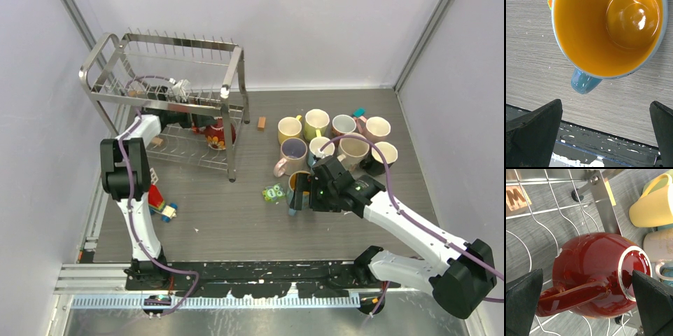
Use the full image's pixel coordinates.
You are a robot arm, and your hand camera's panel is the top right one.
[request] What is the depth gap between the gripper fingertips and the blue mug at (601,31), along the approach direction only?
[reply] I'd say 9.3cm.
